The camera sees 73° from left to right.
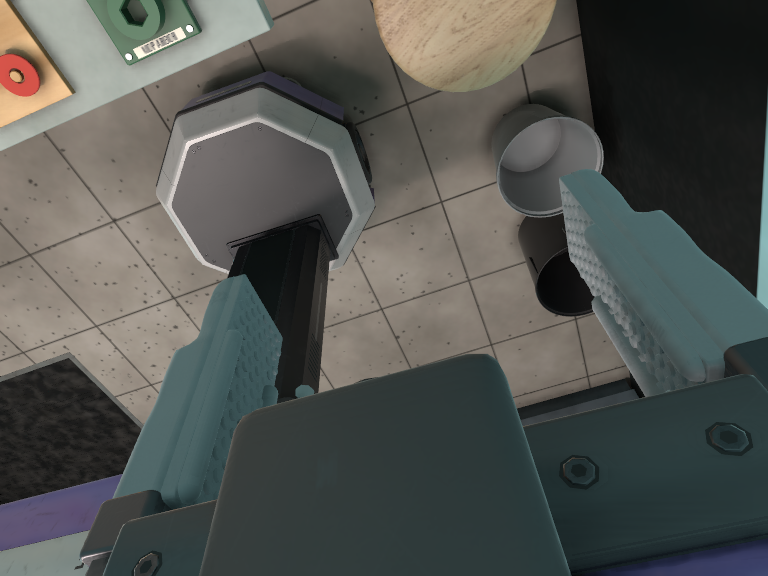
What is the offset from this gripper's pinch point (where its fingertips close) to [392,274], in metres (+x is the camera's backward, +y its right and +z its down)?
(-1.483, 0.020, -0.036)

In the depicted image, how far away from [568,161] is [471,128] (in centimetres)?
27.0

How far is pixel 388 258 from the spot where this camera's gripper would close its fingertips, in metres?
1.451

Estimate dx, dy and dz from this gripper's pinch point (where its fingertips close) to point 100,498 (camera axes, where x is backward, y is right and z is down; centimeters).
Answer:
(-30.7, -26.3, 19.7)

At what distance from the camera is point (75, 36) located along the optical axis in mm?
484

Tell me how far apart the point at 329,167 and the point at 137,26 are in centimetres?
71.5

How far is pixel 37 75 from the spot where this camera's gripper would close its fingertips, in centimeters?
50.2

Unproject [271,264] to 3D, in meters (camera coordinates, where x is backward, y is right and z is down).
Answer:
(-1.126, -0.246, -0.051)

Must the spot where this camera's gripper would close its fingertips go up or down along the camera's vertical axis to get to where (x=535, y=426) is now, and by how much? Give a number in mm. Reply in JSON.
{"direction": "down", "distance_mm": 26}

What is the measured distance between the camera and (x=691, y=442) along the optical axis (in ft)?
0.206

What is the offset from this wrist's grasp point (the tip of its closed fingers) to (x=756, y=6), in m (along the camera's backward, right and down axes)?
(-0.471, 0.447, -0.336)

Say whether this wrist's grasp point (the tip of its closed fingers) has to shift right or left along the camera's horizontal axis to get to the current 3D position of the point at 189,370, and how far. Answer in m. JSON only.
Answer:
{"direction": "left", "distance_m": 0.054}

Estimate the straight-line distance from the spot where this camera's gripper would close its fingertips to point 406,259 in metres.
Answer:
1.457

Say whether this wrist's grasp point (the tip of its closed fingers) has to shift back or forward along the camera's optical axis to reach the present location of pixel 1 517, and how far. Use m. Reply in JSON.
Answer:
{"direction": "forward", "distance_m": 0.329}

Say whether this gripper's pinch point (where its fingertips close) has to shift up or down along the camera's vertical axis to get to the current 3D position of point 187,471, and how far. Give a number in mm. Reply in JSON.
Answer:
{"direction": "down", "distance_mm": 43}

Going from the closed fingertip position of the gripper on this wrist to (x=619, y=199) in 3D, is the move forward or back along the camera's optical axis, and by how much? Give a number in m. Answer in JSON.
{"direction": "back", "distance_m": 0.033}

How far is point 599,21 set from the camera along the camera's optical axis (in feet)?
3.671

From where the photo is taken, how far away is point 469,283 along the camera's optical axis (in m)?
1.674

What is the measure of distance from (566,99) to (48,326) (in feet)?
5.710

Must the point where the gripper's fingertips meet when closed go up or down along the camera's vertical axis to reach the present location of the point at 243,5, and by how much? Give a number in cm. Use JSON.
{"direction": "up", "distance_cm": 25.3}
